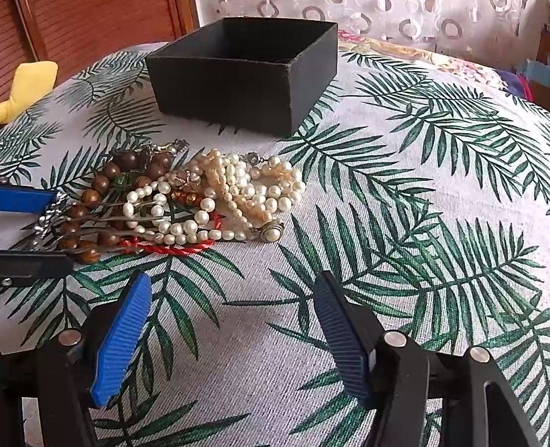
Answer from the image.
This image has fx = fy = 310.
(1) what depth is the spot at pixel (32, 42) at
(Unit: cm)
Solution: Approximately 59.0 cm
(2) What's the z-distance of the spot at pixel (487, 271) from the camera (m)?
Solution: Approximately 0.141 m
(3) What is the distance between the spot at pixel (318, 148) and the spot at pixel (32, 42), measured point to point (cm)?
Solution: Approximately 96.1 cm
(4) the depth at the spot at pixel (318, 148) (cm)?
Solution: Approximately 21.1 cm
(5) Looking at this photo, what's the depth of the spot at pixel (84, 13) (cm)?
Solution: Approximately 72.1 cm
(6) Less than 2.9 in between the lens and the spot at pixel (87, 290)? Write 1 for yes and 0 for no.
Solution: 0
